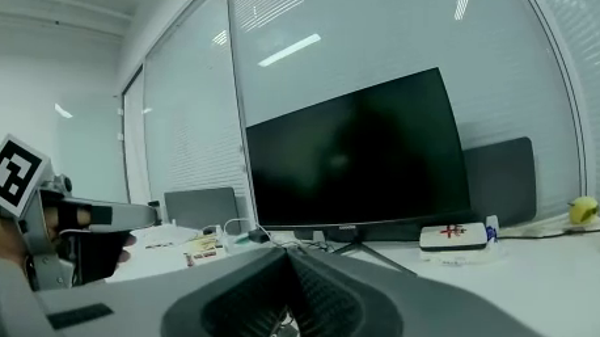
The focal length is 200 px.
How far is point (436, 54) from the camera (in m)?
0.495
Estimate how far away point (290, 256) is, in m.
0.099
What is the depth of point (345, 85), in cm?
66.6
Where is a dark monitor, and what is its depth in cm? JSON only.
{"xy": [376, 154], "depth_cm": 47.1}
